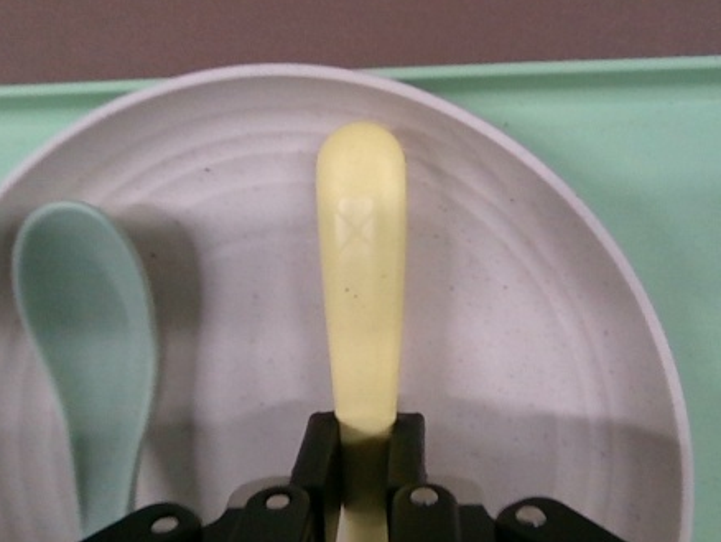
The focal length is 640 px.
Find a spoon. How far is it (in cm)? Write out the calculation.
Location: (81, 287)
Edge pixels: (56, 203), (136, 478)
Size in the image = sqrt((136 - 56)^2 + (478 - 203)^2) = 286 px
Physical size ≈ 7.4 cm
Distance from the camera = focal length * physical size / size in the image = 640 * 7.4 / 286 = 16.6 cm
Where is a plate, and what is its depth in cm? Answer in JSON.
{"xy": [539, 371], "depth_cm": 17.2}
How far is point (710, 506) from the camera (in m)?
0.171
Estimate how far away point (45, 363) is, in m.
0.167
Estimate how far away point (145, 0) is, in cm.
18.9
